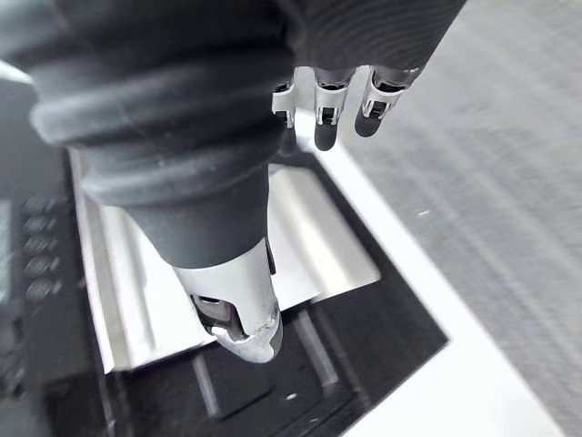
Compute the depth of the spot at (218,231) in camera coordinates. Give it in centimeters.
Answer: 8.5 centimeters.
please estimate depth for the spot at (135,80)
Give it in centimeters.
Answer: 4.9 centimeters.
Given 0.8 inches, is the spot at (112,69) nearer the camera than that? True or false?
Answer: False.
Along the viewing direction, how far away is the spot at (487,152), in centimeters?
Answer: 54.5 centimeters.
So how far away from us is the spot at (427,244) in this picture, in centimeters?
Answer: 57.9 centimeters.
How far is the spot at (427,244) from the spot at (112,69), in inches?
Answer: 24.8 inches.
